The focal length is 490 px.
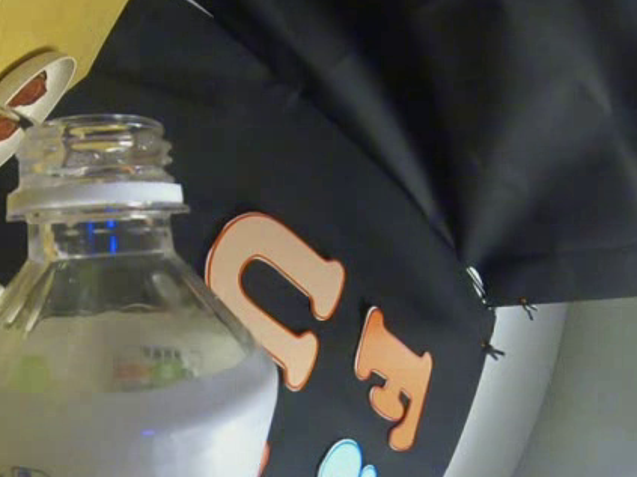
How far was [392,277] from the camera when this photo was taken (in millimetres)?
1159

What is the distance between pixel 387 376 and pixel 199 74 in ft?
2.700

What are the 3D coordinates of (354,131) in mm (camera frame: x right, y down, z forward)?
(100, -286, 1150)

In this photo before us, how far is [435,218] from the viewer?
1351mm

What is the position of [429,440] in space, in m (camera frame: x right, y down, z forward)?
(0.333, 0.570, 1.192)

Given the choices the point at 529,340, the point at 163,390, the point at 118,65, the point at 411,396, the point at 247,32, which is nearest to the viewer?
the point at 163,390

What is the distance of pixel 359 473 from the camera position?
3.089 feet

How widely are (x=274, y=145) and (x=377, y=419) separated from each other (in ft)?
2.258

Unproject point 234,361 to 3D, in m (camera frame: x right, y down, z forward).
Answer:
(-0.013, 0.023, 0.078)

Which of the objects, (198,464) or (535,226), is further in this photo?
(535,226)

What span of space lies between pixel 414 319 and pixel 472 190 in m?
0.401

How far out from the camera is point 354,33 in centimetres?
94.1

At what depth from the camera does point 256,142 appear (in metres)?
0.958

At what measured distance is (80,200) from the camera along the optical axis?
0.075 m

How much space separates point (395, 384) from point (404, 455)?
0.211 meters

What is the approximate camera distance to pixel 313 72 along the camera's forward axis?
1.032 metres

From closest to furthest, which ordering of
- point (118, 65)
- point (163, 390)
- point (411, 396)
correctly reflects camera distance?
1. point (163, 390)
2. point (118, 65)
3. point (411, 396)

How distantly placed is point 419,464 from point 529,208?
0.792 meters

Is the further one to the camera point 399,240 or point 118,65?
point 399,240

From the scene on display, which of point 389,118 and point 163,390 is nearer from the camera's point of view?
point 163,390

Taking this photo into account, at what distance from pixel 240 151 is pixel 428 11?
515 mm

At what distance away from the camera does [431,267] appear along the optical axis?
4.328 feet

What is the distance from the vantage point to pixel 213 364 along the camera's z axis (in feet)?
0.243
